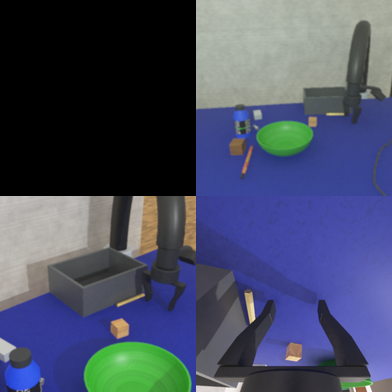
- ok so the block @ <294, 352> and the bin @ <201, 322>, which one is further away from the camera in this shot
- The block
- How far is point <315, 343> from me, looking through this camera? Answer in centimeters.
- ~20.6 cm
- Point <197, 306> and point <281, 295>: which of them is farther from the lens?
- Point <281, 295>
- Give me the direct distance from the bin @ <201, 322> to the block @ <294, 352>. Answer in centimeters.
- ~16.9 cm
